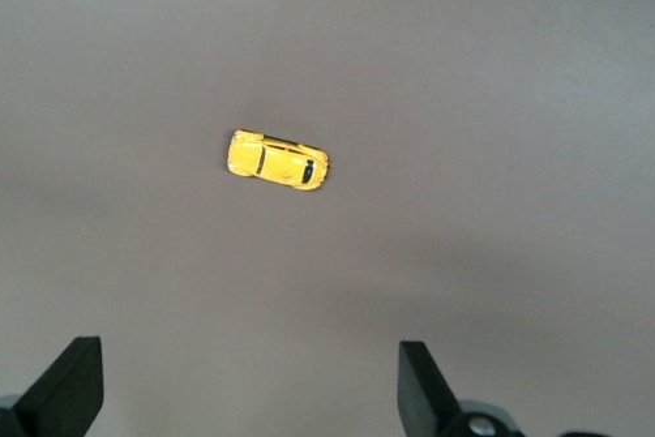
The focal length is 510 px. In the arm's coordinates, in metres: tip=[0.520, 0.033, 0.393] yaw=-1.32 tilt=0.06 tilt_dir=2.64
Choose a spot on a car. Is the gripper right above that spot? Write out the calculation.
Car: at (279, 161)
Where the gripper would land: (288, 169)
Error right in the picture ≈ -0.009 m
Error up in the picture ≈ 0.010 m
Picture right, in the arm's axes = (cos(yaw), sin(yaw)) = (cos(-1.32), sin(-1.32)) = (0.248, -0.969)
Picture up, in the arm's axes = (-sin(yaw), cos(yaw)) = (0.969, 0.248)
Move = error right × picture right + error up × picture up = -0.009 × (0.248, -0.969) + 0.010 × (0.969, 0.248) = (0.007, 0.011) m
Target = tip + move = (0.520, 0.033) + (0.007, 0.011) = (0.527, 0.044) m
Distance to move = √(0.007² + 0.011²) = 0.013 m
Lined up (within 0.02 m)? 0.013 < 0.02, so yes
